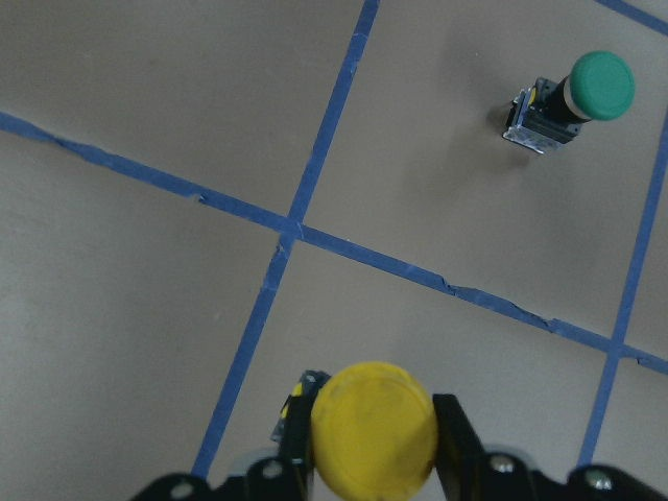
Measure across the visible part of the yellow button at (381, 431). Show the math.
Actual size ≈ 3.5 cm
Opposite edges: (312, 431), (436, 431)
Size in pixels = 436 - 312 = 124 px
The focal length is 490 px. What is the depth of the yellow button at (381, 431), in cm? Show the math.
Distance = focal length · actual size / size in pixels = 490 · 3.5 / 124 = 13.8 cm
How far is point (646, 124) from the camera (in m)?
0.351
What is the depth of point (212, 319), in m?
0.293
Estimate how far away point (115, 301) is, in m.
0.285
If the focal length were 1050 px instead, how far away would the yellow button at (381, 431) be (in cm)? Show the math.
Distance = focal length · actual size / size in pixels = 1050 · 3.5 / 124 = 29.6 cm
